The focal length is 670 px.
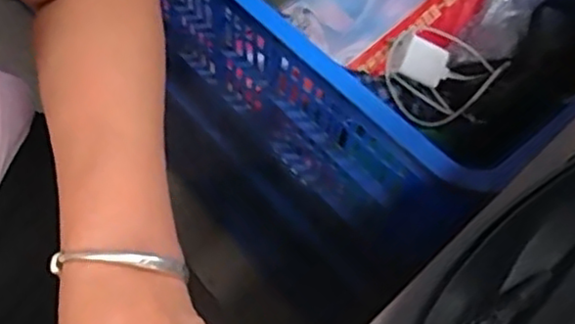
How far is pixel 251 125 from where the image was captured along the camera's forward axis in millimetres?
766

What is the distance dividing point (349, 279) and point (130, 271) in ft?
1.75

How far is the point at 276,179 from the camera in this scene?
0.80 m

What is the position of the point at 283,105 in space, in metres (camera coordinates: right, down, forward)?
(-0.006, -0.056, 0.664)

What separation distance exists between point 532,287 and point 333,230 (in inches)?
18.99

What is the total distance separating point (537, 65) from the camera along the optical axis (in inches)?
33.80

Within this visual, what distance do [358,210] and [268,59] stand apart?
18.9 centimetres

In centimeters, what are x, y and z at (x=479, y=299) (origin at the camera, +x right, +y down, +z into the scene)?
(7.4, 5.3, 28.9)

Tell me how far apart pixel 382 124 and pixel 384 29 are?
0.28 meters

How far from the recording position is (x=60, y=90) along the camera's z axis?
1.102 ft

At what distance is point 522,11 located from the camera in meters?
0.85

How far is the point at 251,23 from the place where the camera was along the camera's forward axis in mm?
579

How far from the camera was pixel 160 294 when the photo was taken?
0.28m

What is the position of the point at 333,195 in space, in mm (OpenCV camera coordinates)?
(46, 33, 730)

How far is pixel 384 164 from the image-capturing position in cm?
59.3

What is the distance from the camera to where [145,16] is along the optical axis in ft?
1.20
